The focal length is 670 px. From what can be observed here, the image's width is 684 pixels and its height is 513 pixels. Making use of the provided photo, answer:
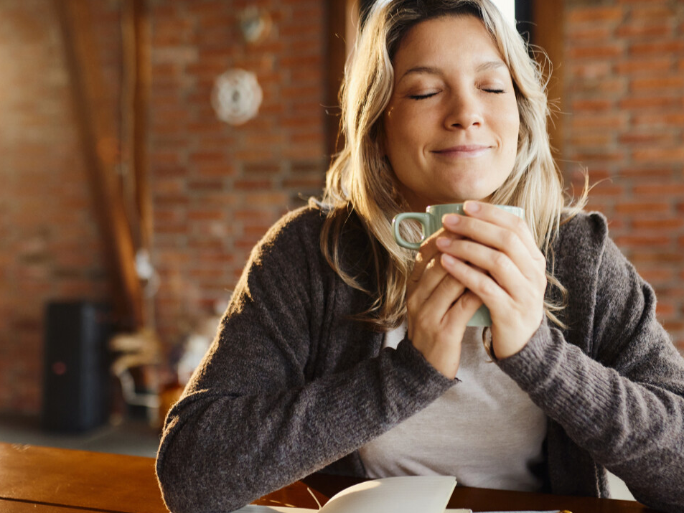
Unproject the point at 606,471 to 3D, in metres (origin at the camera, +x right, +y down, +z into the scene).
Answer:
(0.48, 0.39, 1.22)

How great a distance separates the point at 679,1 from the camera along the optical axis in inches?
124

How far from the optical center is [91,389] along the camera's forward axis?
3.89m

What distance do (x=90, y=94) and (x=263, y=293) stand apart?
303 cm

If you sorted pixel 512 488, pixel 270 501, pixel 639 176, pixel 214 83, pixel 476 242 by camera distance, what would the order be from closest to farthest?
pixel 476 242 < pixel 270 501 < pixel 512 488 < pixel 639 176 < pixel 214 83

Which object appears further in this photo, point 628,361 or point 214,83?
point 214,83

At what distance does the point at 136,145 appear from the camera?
404 centimetres

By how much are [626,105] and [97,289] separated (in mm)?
3222

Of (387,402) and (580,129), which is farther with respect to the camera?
(580,129)

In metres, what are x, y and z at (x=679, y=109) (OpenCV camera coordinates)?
(1.65, -0.72, 3.20)

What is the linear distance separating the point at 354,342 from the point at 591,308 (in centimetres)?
39

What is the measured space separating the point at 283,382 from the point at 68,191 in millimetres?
3615

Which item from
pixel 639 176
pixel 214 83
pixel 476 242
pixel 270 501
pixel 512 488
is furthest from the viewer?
pixel 214 83

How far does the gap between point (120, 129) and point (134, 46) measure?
505 millimetres

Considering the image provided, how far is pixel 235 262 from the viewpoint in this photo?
3.91m

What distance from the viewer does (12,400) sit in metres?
4.42

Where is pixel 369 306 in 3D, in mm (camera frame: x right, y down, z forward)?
(47, 82, 1117)

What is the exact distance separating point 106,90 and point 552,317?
12.1 ft

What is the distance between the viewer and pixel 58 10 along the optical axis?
355cm

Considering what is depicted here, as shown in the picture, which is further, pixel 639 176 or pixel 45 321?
pixel 45 321

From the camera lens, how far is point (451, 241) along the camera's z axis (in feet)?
2.55

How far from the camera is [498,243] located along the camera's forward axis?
0.77 metres

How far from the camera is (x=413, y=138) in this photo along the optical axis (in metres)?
1.07
